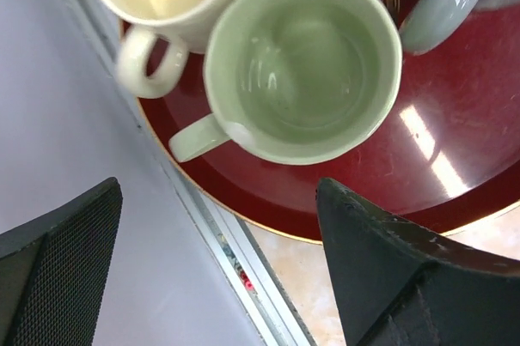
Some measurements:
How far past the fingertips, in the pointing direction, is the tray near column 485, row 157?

About 54 mm.

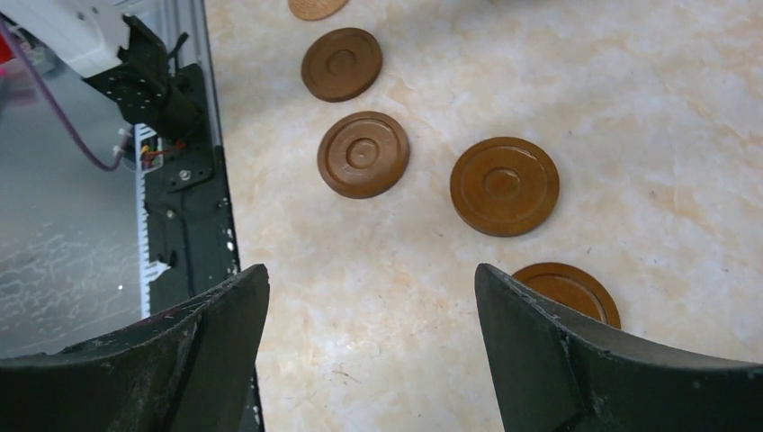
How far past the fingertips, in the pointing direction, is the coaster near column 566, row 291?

About 99 mm.

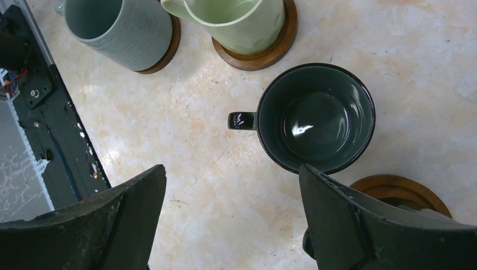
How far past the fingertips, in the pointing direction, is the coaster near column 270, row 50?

About 182 mm.

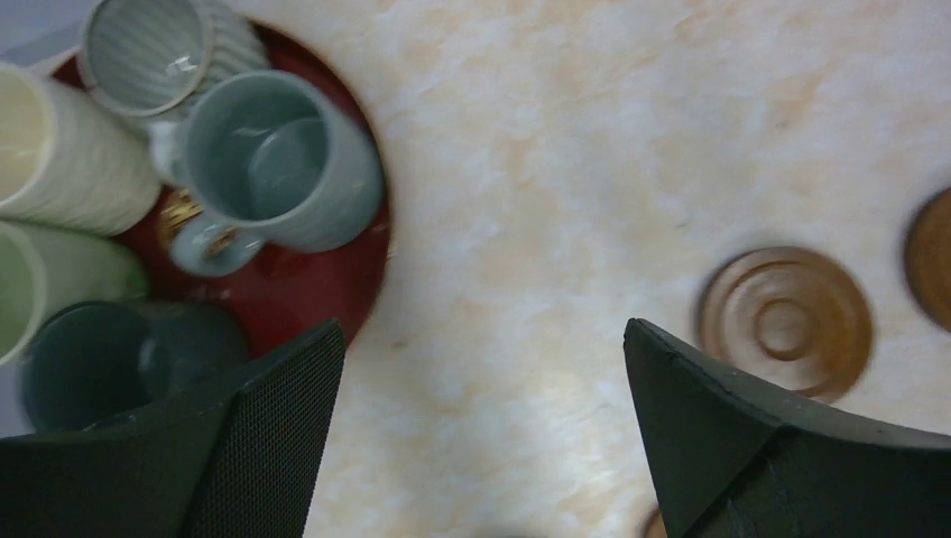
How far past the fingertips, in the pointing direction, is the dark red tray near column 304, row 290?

About 131 mm.

